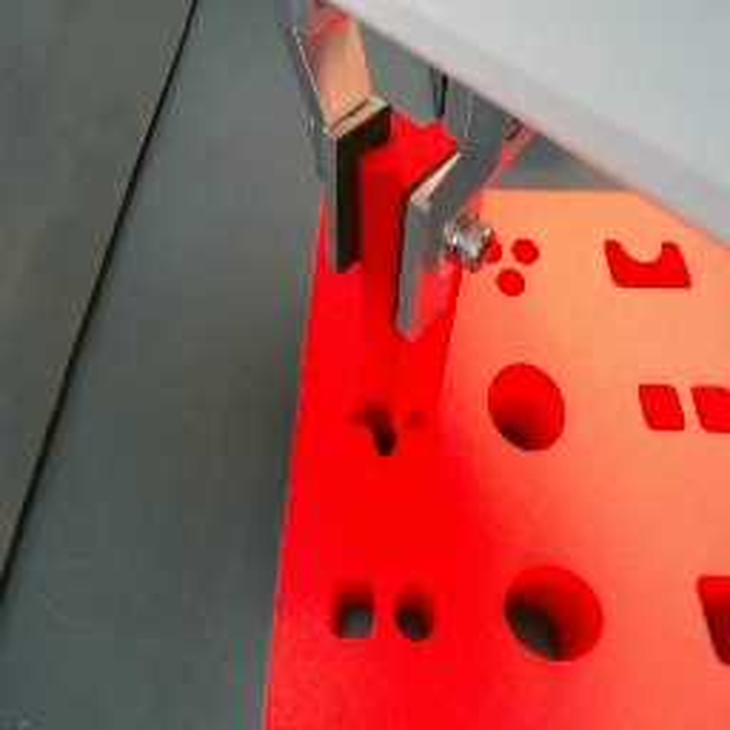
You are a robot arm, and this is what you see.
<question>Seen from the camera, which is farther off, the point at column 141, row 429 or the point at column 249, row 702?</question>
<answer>The point at column 141, row 429, by depth.</answer>
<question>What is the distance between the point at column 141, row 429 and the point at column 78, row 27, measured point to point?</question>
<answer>~26.2 centimetres</answer>
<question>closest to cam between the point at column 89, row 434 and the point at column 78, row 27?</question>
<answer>The point at column 89, row 434 is closest.</answer>
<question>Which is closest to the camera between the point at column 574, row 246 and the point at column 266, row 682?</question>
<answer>Going with the point at column 266, row 682.</answer>
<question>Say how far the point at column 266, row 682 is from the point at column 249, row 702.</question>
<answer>Close to 1.0 centimetres.</answer>
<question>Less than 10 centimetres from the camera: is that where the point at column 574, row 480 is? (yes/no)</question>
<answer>no</answer>
